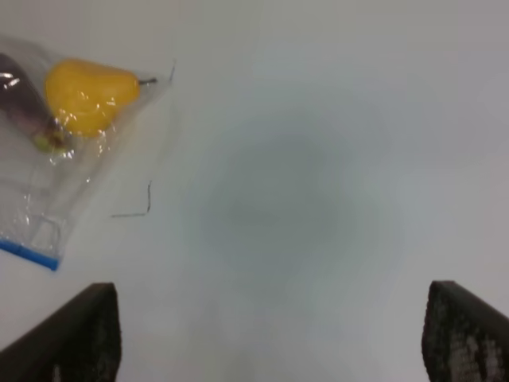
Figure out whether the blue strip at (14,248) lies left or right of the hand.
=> The blue strip at (14,248)? left.
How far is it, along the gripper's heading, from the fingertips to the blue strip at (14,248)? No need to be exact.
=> About 0.29 metres, forward only.
